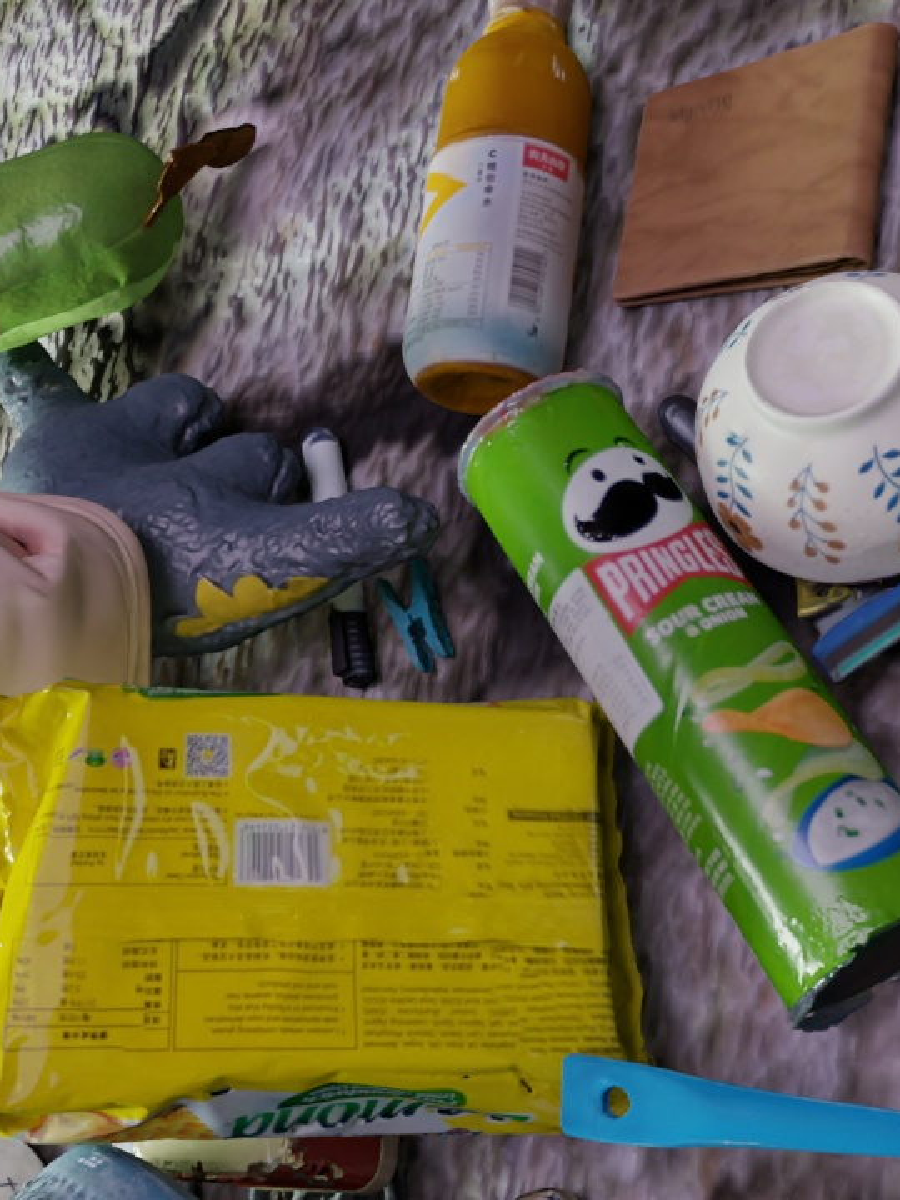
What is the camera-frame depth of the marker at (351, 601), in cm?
68.9
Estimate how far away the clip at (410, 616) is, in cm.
65.6
